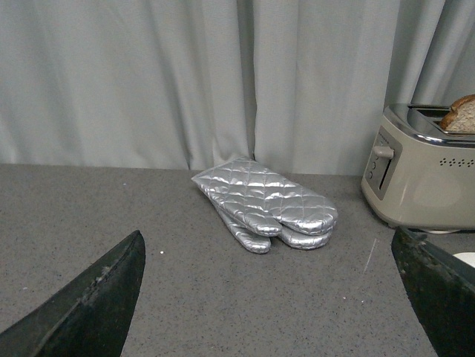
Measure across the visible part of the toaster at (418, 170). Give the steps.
Real size ≈ 22.2 cm
Edge pixels: (418, 105), (418, 227)
Size in pixels = 227 - 105 = 122 px
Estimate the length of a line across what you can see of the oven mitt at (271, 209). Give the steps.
Real size ≈ 27.8 cm
Edge pixels: (200, 173), (327, 238)
Size in pixels = √((327 - 200)² + (238 - 173)²) = 143 px
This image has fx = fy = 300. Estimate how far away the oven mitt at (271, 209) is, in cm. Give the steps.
Depth = focal length · real size / size in pixels = 300 · 27.8 / 143 = 58.3 cm
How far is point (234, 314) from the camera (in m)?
0.387
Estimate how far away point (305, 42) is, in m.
0.547
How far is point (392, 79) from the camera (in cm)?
57.8
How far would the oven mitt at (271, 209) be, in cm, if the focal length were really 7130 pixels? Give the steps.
Depth = focal length · real size / size in pixels = 7130 · 27.8 / 143 = 1386.1 cm
